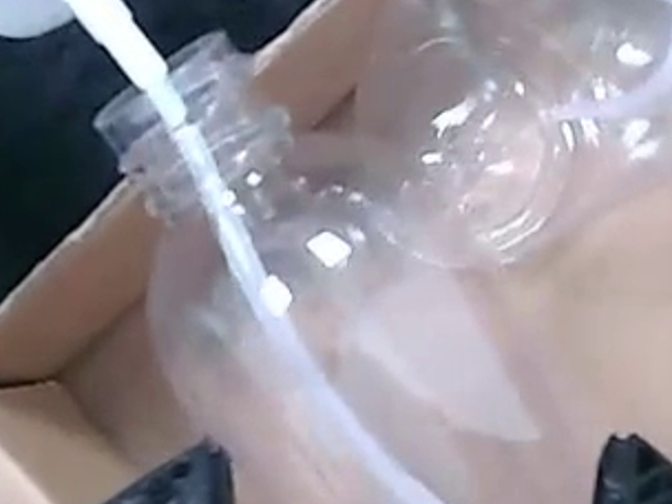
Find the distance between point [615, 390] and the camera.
0.177 m, roughly.
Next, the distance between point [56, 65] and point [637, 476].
Roughly 0.120 m in a straight line.
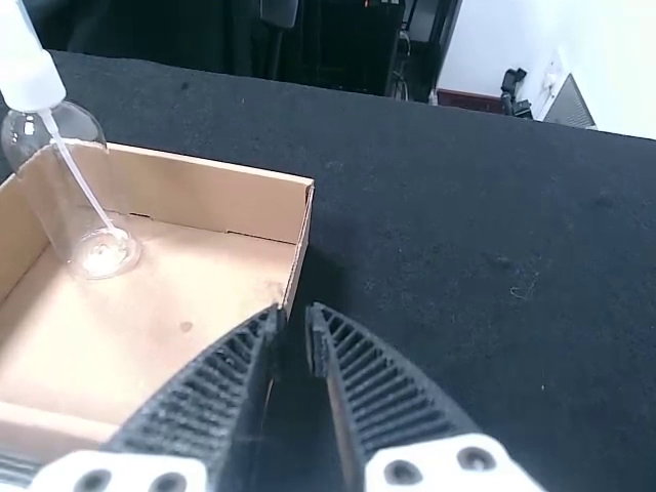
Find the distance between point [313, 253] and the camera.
0.272 m, roughly.
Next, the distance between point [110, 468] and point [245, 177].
Roughly 0.185 m in a straight line.
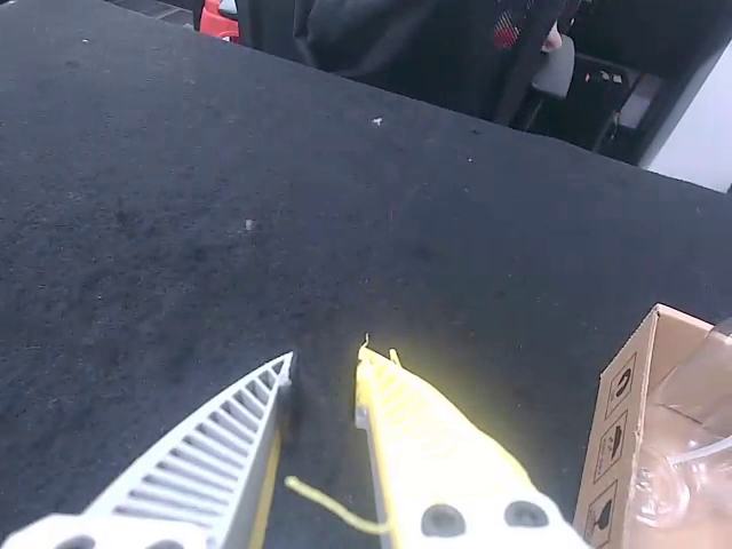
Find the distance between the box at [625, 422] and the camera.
0.191 m, roughly.
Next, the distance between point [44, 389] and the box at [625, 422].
Roughly 0.228 m in a straight line.
